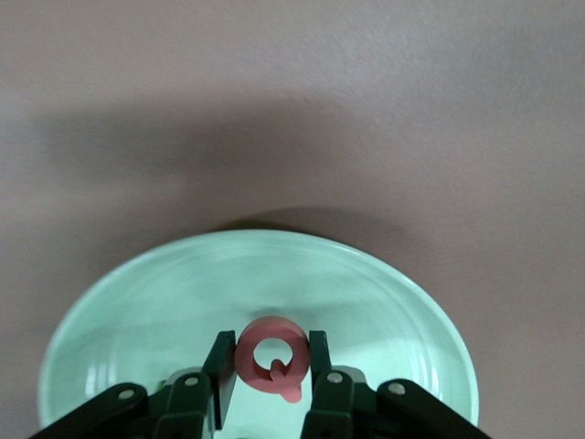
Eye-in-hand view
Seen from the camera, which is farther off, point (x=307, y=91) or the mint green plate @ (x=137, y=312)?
mint green plate @ (x=137, y=312)
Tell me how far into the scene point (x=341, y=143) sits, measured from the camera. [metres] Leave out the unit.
0.147
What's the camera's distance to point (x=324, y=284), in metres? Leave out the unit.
0.161
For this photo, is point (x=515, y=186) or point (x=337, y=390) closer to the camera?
point (x=337, y=390)
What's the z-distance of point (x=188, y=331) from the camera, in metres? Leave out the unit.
0.171
